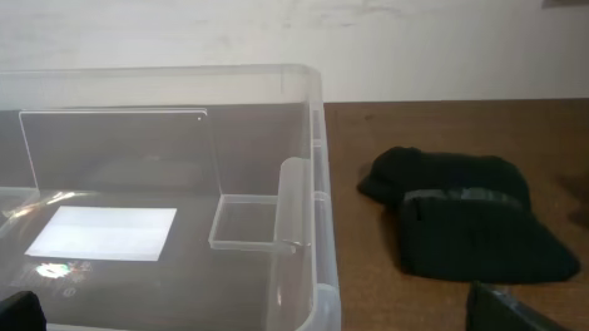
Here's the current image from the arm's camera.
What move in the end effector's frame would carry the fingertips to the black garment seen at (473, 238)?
right: 18.2 cm, down: 11.2 cm, forward: 19.1 cm
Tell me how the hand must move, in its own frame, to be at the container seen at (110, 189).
left: 13.6 cm, down: 13.3 cm, forward: 30.9 cm
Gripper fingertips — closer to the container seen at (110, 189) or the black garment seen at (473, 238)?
the black garment
